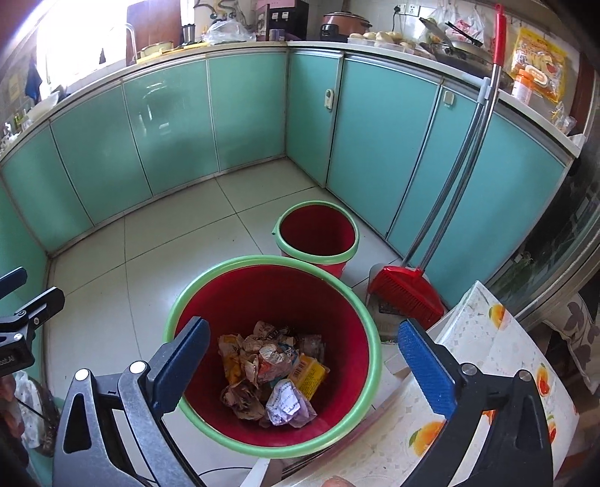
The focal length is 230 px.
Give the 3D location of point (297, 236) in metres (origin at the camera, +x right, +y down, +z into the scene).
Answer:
(-0.008, -0.057, 0.782)

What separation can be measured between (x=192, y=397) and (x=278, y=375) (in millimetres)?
138

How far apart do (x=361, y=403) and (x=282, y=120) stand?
137.3 cm

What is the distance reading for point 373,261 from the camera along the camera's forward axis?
0.911 meters

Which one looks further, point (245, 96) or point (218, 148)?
point (218, 148)

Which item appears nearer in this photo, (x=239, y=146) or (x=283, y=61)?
(x=283, y=61)

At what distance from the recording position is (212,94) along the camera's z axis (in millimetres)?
859

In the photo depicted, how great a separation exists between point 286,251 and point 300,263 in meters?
0.301

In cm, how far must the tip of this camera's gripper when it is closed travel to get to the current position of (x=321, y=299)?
19.4

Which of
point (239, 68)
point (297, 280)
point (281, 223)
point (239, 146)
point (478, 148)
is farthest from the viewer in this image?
point (239, 146)

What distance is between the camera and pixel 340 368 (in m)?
0.322

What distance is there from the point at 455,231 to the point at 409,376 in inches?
22.16

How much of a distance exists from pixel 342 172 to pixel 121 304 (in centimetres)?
111.4

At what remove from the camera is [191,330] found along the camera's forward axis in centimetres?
9.3

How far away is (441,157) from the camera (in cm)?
55.9

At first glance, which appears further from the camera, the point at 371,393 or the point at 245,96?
the point at 245,96

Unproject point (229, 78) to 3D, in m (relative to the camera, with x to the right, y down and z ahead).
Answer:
(-0.340, -0.840, 0.841)

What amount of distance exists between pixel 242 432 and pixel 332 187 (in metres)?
1.075

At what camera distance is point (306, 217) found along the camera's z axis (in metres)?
0.755

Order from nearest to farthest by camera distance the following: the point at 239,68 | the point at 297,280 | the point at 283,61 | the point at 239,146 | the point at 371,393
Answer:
the point at 371,393 < the point at 297,280 < the point at 239,68 < the point at 283,61 < the point at 239,146

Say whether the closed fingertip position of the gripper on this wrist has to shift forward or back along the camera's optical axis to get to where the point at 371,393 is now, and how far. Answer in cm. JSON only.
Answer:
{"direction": "forward", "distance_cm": 5.9}

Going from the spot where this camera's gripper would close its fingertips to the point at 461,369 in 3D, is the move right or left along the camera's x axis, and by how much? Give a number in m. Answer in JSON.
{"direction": "right", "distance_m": 0.060}

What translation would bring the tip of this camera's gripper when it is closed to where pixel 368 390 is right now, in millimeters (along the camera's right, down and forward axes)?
(64, 97, 60)

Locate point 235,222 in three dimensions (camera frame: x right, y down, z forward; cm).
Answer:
(-29.4, -13.7, 101.7)

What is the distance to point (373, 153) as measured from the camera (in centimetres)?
79.2

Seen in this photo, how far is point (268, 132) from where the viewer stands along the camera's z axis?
1.210 m

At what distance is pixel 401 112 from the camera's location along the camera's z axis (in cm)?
60.1
